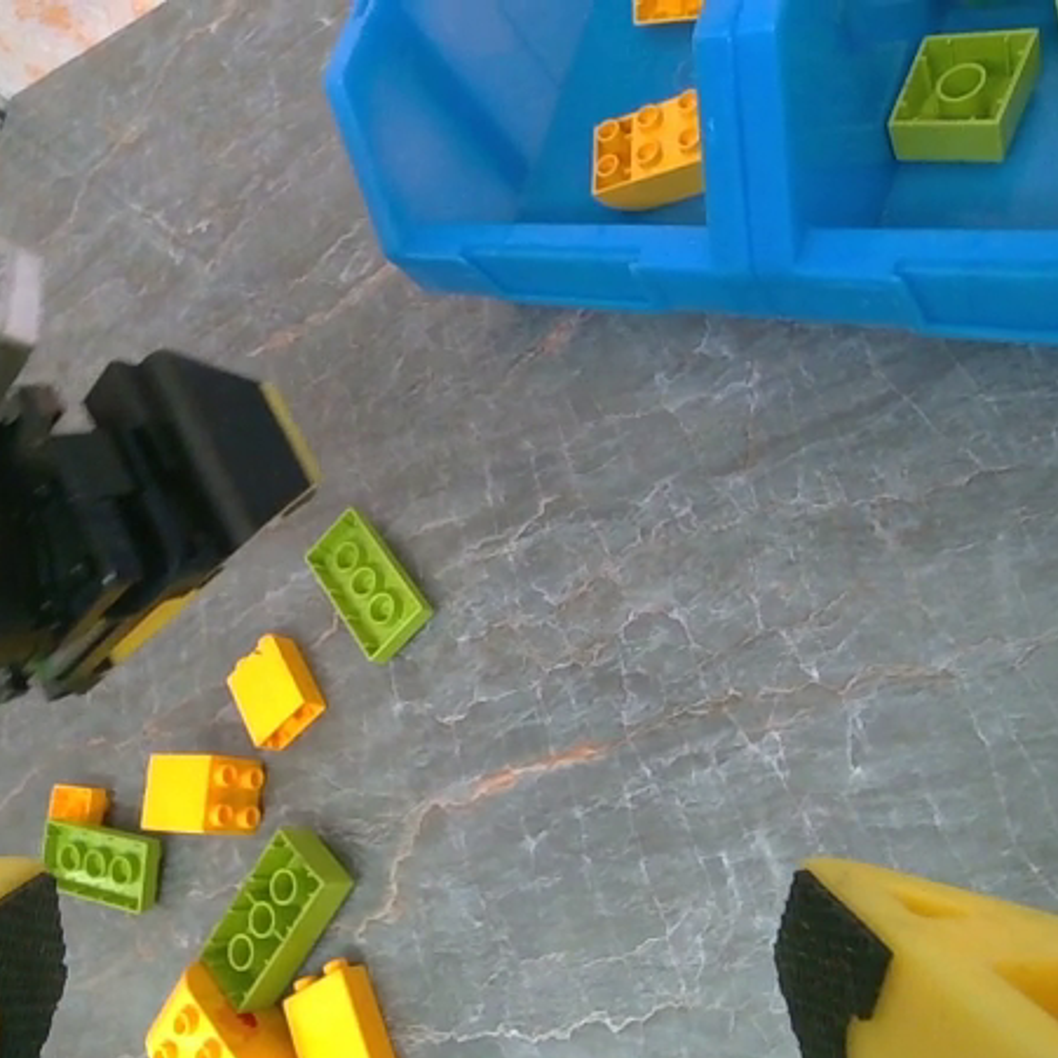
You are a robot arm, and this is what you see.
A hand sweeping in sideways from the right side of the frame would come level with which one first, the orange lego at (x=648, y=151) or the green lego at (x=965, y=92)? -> the green lego
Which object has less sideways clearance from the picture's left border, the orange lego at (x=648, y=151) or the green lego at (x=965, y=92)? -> the orange lego
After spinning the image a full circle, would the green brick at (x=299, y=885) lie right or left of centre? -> left
